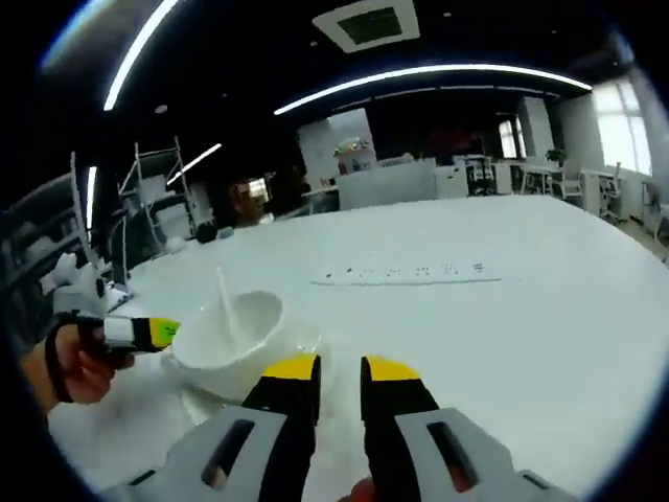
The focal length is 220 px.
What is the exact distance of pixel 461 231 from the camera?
0.416m

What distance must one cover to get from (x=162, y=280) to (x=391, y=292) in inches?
27.75

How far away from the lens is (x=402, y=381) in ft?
0.263

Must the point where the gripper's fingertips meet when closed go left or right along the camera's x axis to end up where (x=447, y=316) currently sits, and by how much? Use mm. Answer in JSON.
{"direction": "right", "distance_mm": 101}

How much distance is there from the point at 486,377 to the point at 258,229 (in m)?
1.027

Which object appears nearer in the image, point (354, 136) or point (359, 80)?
point (359, 80)

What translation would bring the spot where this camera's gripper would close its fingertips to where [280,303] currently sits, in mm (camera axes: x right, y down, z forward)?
(-56, -17, 32)

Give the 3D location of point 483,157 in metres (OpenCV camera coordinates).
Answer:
(1.874, -1.248, 2.243)

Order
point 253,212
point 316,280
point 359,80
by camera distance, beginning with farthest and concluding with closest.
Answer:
point 253,212 > point 359,80 > point 316,280

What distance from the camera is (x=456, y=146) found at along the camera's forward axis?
4.139 meters

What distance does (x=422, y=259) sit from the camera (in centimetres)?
33.8

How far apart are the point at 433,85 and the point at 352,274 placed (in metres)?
5.029

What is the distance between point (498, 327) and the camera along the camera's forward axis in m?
0.162

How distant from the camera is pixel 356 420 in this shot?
121mm

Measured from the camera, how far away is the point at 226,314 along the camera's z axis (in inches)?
6.74

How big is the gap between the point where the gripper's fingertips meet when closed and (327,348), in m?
0.085

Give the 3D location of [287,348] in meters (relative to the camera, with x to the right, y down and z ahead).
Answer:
(-0.034, 0.062, 0.131)

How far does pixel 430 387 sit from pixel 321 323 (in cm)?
14.2

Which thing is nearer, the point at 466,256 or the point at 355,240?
the point at 466,256

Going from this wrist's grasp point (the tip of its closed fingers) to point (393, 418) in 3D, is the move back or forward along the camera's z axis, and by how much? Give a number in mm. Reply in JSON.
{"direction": "back", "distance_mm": 72}

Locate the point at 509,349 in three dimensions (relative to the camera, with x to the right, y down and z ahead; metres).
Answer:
(0.145, 0.083, 0.134)

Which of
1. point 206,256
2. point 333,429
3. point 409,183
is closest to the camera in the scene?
point 333,429

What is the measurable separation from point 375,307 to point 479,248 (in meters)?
0.222

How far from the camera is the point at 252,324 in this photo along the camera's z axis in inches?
6.90

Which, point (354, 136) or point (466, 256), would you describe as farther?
point (354, 136)

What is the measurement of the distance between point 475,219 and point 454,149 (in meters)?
4.918

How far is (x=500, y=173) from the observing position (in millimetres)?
3842
